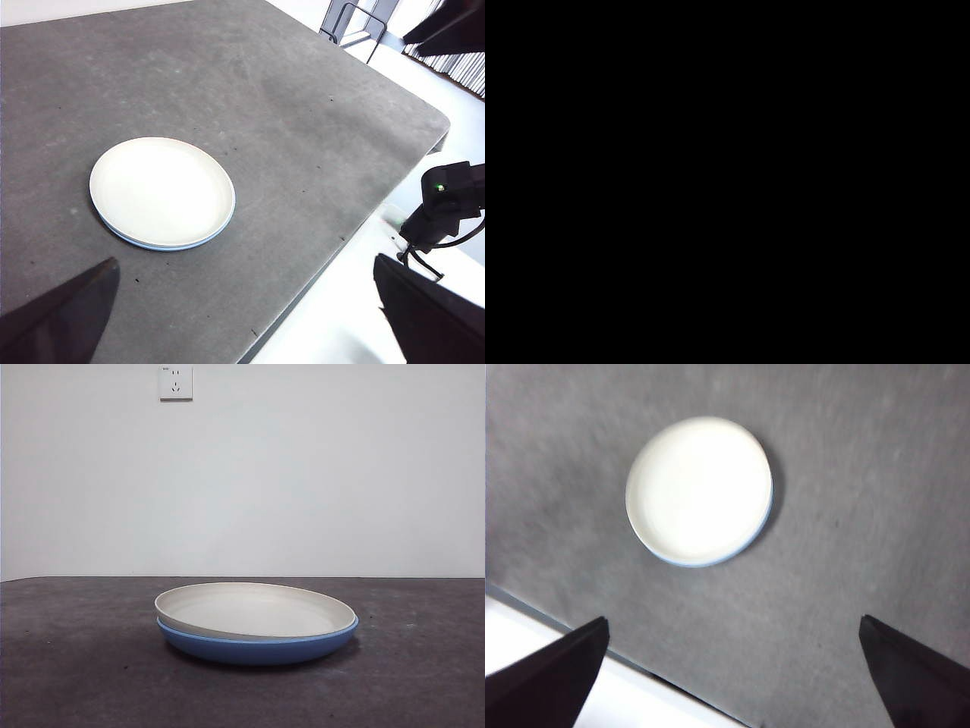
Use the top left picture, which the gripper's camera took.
Prompt: I need to center on the blue plate seen at (181,247). Shift left or right?
(a) left (b) right
Response: (a)

Prompt: Which way should I jog the tool to line it up with the white plate seen at (160,191), left or right?
(a) left (b) right
Response: (a)

Prompt: The blue plate seen at (181,247): still ahead of the fingertips after they advance 20in in the direction they face?
(a) Yes (b) No
Response: (b)

